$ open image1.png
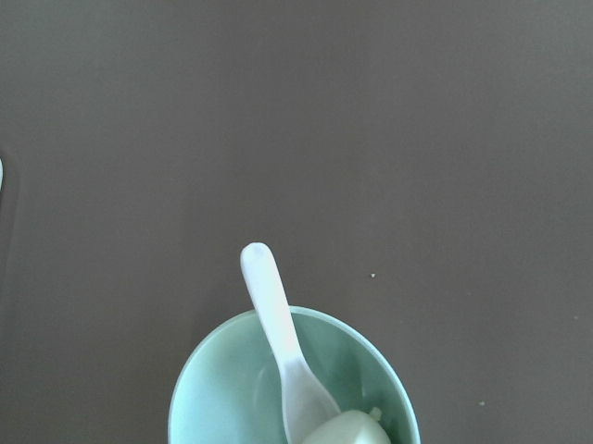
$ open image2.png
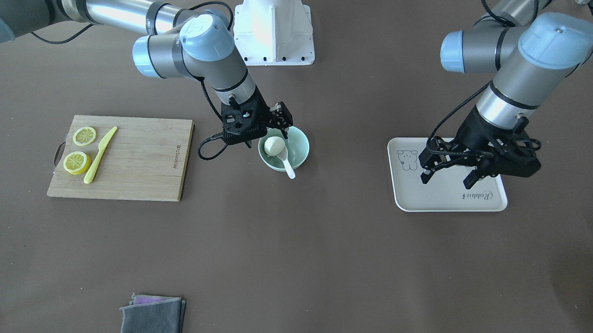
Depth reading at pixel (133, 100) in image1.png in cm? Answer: 33.8 cm.
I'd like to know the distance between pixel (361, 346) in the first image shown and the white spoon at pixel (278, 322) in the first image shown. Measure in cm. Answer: 4.4 cm.
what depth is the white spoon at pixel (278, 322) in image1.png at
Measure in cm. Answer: 22.2 cm.
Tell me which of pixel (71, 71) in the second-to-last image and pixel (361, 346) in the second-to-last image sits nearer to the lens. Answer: Pixel (361, 346) in the second-to-last image.
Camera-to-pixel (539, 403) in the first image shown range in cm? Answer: 22.9 cm.
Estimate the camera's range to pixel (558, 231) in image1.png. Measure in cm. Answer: 23.6 cm.
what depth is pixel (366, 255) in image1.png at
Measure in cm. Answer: 26.7 cm.
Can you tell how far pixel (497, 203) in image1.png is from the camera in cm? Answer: 24.7 cm.
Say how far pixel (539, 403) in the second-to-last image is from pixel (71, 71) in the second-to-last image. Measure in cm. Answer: 41.4 cm.
